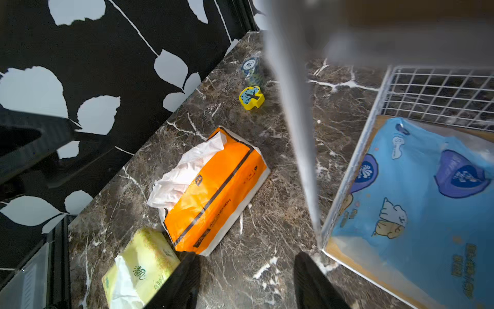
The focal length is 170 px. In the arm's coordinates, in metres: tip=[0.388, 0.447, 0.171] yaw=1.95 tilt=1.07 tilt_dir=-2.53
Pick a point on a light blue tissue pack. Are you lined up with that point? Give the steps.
Light blue tissue pack: at (400, 214)
Going straight down, the gripper lands at: (292, 268)
Gap right in the image ~ 0.119 m
Gap up in the image ~ 0.042 m
Image right, in the arm's axes = (cos(yaw), sin(yaw)) = (cos(1.95), sin(1.95)) = (-0.370, 0.929)
Image up, in the arm's axes = (-sin(yaw), cos(yaw)) = (-0.929, -0.370)
Move = gap right * image right + gap up * image up = 0.119 * (-0.370, 0.929) + 0.042 * (-0.929, -0.370) = (-0.083, 0.095) m
New position = tip + move = (0.388, 0.447) + (-0.083, 0.095) = (0.305, 0.542) m
Distance to move = sqrt((-0.083)**2 + 0.095**2) = 0.126 m
Lined up (within 0.02 m)? 0.126 >= 0.02, so no
